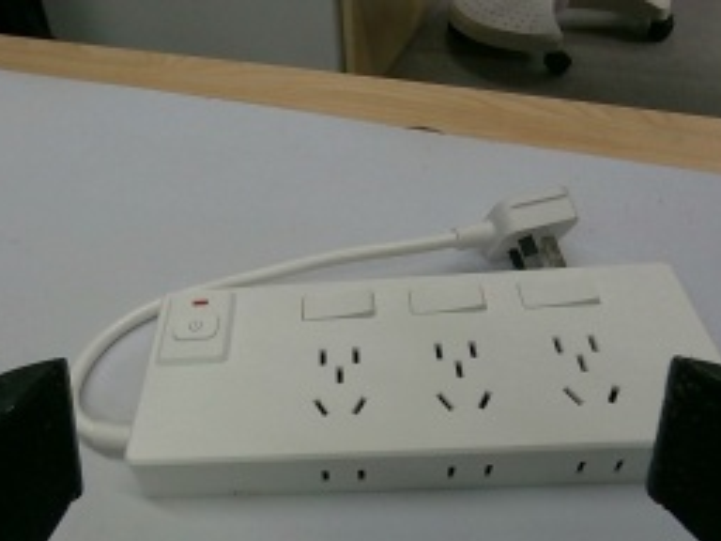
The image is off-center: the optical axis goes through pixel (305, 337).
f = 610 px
Q1. camera frame is x right, y down, z forward. where is the plug, in centimetres?
A1. (9.8, -4.9, 26.4)

Q2. Give me the signed offset of the strip from the camera along each of the axes x right, y down, z forward, in centimetres.
A2. (4.0, 1.6, 22.2)

